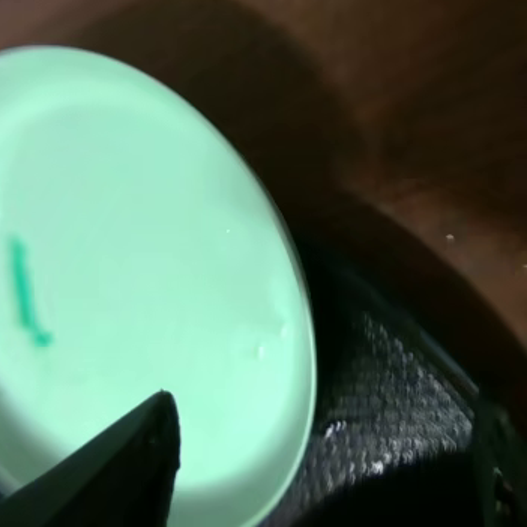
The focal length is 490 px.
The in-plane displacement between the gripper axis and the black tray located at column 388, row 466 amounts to 2.3 centimetres to the right and 6.1 centimetres down.
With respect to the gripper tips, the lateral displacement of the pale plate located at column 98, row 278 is 7.3 centimetres to the left.
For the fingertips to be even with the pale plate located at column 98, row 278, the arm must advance 7.1 centimetres.
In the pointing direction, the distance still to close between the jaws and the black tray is 4.7 centimetres.
